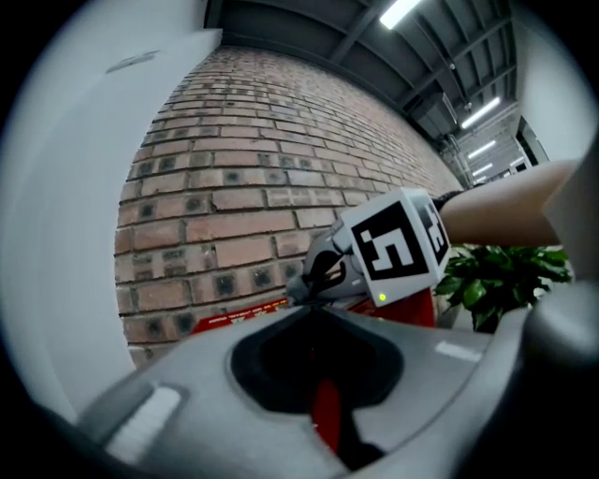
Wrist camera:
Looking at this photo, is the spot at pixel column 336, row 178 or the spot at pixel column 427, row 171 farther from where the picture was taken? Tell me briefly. The more distant is the spot at pixel column 427, row 171.
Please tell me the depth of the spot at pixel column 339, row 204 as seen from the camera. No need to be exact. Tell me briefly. It's roughly 407 mm from the lens.
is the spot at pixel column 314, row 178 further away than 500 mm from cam nope
